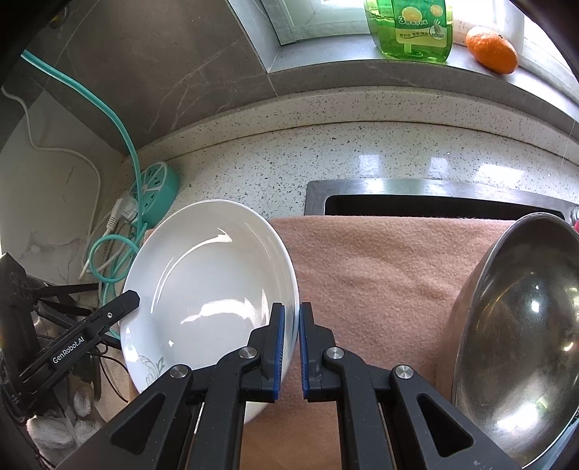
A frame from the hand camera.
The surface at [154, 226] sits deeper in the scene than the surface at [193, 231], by 113 mm.
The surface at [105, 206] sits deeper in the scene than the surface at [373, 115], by 90 mm.
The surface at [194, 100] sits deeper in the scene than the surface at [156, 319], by 62 mm.
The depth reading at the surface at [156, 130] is 288 mm.
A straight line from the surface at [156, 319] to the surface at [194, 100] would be 280 mm long.
